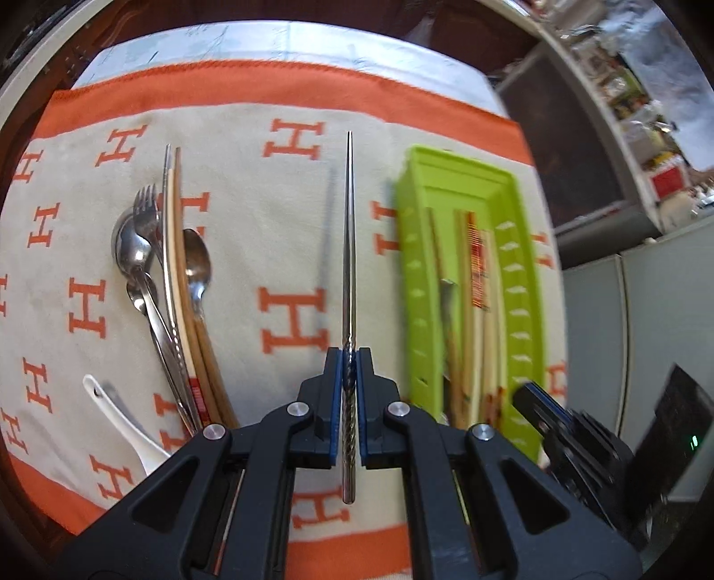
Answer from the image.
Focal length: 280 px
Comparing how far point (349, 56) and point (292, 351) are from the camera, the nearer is point (292, 351).
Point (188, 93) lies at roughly 176 millimeters from the camera.
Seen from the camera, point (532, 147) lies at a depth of 542 millimeters.
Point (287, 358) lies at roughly 161 millimeters from the camera.
